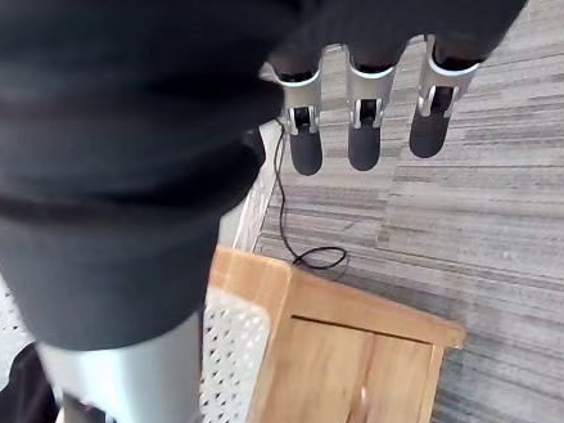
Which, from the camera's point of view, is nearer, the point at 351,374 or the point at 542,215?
the point at 351,374

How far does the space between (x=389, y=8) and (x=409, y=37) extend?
0.040ft

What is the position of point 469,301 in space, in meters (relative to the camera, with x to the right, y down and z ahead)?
(0.282, 0.135, 0.598)

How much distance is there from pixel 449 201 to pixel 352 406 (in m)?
0.41

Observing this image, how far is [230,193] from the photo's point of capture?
6.3 cm

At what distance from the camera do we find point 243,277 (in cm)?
32.1

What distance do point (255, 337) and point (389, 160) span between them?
57.1cm

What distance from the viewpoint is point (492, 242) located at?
606 millimetres

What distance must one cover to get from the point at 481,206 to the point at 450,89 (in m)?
0.56

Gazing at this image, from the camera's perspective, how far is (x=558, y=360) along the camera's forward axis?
1.651ft

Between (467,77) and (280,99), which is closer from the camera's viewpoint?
(280,99)

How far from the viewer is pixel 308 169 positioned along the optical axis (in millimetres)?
199

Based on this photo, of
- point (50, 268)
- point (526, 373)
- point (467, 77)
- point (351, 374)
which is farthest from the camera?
point (526, 373)

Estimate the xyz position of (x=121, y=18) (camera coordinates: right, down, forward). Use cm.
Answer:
(-1.7, -2.0, 4.4)

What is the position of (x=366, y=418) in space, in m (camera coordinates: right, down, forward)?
(0.087, 0.212, 0.406)

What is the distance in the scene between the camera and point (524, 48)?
2.220 ft

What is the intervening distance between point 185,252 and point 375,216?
717 millimetres

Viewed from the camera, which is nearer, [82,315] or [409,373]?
[82,315]

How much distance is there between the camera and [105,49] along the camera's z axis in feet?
0.15

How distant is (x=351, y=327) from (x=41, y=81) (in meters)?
0.36

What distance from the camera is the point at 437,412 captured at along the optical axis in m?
0.57

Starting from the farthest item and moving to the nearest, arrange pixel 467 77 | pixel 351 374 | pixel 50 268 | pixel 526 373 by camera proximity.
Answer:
pixel 526 373, pixel 351 374, pixel 467 77, pixel 50 268

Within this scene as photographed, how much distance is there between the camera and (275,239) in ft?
2.92
